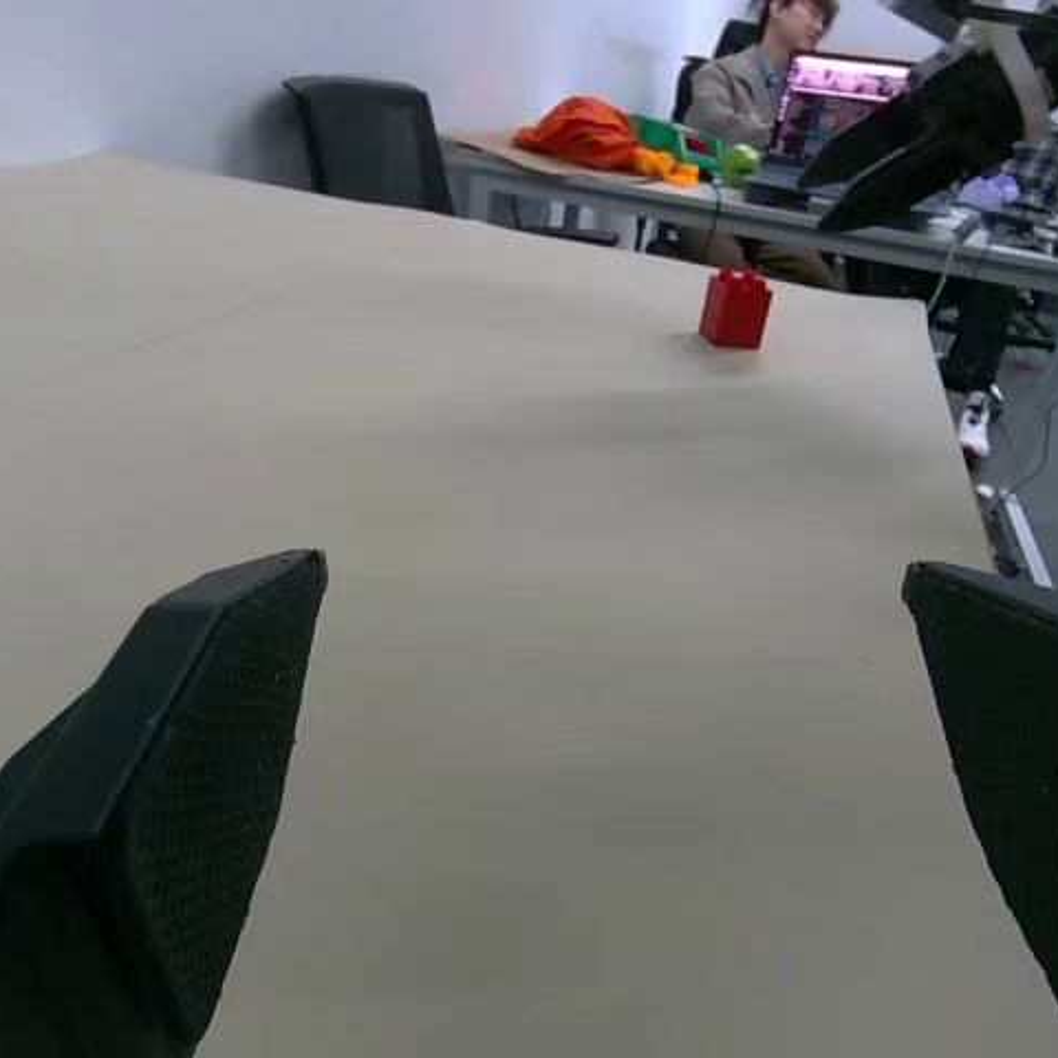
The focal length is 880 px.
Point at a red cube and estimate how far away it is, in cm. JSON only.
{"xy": [737, 303], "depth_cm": 54.5}
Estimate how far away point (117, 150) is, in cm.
86.8
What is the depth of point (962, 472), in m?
0.420
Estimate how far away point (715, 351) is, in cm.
54.8
